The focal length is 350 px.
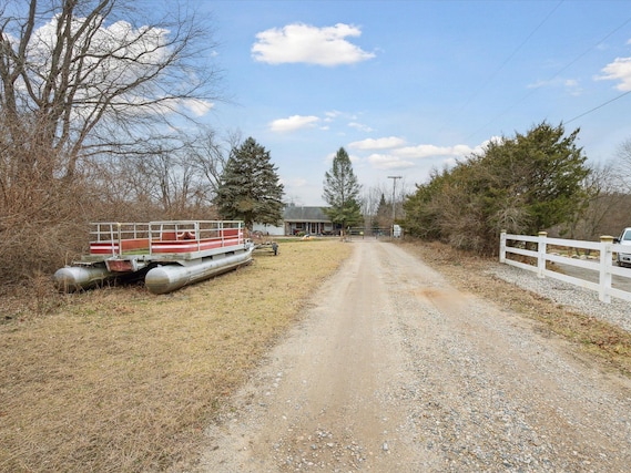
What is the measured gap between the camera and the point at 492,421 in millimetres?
2757

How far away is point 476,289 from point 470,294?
582 millimetres

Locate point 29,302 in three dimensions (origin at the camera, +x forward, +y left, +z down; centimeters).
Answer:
(670, 527, 123)

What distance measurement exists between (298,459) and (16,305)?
268 inches

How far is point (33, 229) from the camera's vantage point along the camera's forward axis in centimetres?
710

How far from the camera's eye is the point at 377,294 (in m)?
7.81

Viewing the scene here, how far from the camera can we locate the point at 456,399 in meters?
3.12

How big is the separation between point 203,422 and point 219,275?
7903mm

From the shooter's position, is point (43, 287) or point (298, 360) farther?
point (43, 287)

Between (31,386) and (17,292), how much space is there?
5027 millimetres

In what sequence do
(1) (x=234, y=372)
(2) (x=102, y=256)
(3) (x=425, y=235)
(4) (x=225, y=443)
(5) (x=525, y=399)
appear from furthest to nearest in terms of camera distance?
(3) (x=425, y=235), (2) (x=102, y=256), (1) (x=234, y=372), (5) (x=525, y=399), (4) (x=225, y=443)

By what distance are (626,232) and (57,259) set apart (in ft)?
61.1

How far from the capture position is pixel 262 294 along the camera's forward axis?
25.5 ft

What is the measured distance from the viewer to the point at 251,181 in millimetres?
30039

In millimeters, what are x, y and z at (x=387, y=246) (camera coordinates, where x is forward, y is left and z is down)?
(26719, -5488, 762)

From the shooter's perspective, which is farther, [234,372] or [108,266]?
[108,266]

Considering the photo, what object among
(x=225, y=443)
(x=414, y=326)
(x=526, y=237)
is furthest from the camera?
(x=526, y=237)

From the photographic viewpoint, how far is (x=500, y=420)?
2.77m

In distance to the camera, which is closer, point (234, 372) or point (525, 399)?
point (525, 399)

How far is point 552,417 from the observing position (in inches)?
111

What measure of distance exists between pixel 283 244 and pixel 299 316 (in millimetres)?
23558

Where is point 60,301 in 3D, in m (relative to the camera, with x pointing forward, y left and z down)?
(6.74, 4.74, 1.22)

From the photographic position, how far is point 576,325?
533 cm
